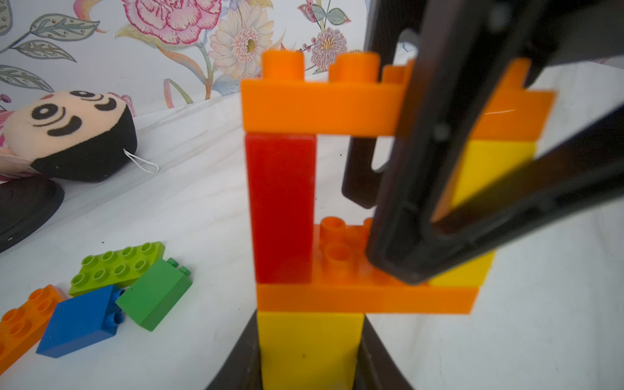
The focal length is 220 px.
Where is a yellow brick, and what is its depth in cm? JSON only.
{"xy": [308, 343], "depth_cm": 6.6}
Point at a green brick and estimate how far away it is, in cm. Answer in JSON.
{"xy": [118, 267], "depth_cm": 18.1}
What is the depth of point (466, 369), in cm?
13.1
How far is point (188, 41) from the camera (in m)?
0.40
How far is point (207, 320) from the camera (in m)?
0.16
